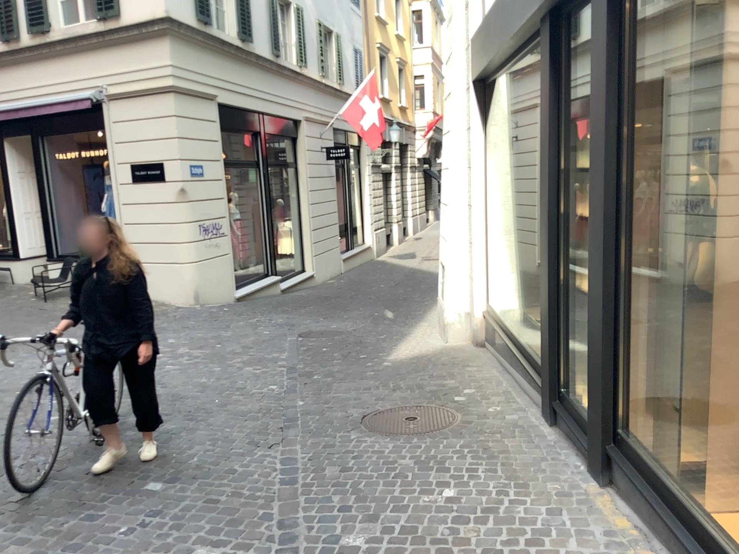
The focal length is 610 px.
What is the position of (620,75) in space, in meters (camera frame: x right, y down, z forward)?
(1.22, -0.96, 2.88)

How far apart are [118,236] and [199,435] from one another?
1.57 m

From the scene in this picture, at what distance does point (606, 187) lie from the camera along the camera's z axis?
297 cm

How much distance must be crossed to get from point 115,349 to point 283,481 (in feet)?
4.34

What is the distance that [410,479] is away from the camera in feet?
11.5

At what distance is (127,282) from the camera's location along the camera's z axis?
3787mm

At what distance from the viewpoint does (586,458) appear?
11.1ft

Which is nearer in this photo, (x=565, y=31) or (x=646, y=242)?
(x=646, y=242)

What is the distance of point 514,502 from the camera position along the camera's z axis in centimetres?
308

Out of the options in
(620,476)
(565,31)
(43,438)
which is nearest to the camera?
(620,476)

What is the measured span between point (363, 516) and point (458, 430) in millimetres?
1375

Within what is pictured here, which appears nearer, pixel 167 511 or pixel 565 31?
pixel 167 511

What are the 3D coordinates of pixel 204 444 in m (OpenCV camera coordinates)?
(-1.10, 1.17, 4.26)

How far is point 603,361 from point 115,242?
2.92 m

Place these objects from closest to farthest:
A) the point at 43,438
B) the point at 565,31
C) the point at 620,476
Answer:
the point at 620,476 → the point at 565,31 → the point at 43,438

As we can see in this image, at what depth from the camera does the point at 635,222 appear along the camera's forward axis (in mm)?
3053

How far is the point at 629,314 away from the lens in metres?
3.10

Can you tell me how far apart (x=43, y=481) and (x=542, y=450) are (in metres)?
3.02

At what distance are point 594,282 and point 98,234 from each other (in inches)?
115

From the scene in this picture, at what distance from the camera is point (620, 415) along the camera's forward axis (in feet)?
10.3

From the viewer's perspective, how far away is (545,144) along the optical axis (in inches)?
158

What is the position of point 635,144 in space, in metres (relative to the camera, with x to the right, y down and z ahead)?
(1.33, -0.65, 3.00)
